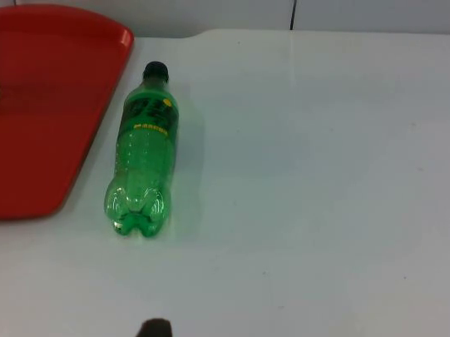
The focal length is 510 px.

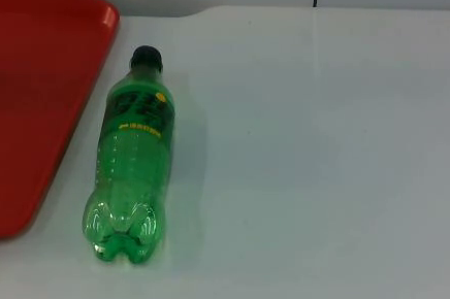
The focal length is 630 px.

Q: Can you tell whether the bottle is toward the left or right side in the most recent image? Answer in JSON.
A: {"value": "left"}
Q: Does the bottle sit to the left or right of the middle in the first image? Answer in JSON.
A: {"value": "left"}
